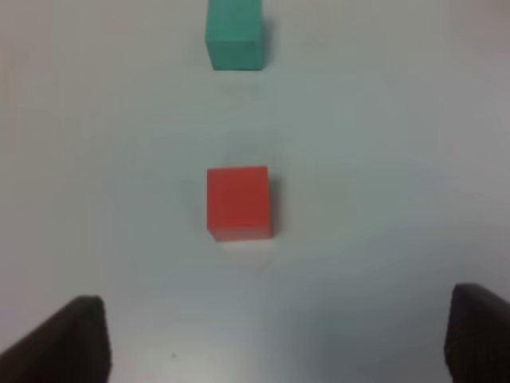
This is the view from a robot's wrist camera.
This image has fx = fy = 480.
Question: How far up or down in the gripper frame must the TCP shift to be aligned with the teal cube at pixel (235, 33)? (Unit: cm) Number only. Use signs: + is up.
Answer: 4.3

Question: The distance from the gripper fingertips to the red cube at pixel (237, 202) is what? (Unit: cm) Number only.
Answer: 18.3

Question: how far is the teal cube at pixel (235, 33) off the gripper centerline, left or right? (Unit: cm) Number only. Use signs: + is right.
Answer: -1.0

